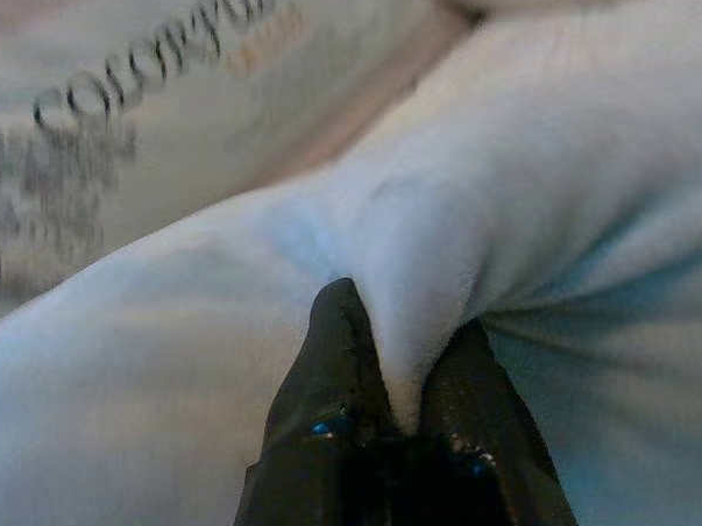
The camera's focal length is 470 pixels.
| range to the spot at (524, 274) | 72 millimetres |
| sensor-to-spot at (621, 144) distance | 88 millimetres |
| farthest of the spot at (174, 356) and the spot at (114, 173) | the spot at (114, 173) |
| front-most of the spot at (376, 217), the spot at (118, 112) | the spot at (376, 217) |
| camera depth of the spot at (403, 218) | 70 millimetres |
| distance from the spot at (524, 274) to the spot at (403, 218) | 21 millimetres |
